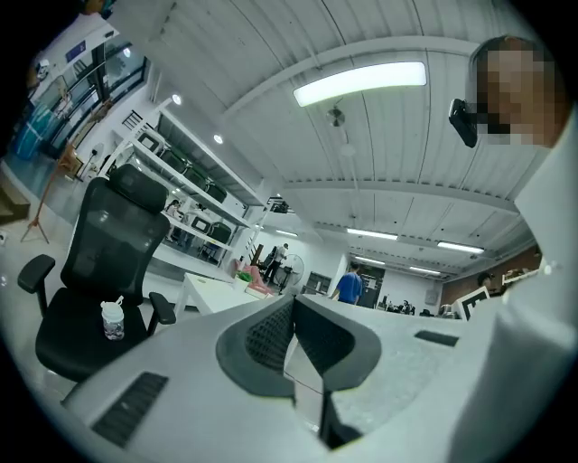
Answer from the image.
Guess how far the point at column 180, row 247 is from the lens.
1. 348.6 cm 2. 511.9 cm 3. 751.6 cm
1

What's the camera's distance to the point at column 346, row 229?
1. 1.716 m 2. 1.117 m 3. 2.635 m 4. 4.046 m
4

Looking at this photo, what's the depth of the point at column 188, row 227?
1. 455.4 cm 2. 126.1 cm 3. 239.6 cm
2

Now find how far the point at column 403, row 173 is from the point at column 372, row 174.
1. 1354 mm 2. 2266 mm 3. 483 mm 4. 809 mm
3

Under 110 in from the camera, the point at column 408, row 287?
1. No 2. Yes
1

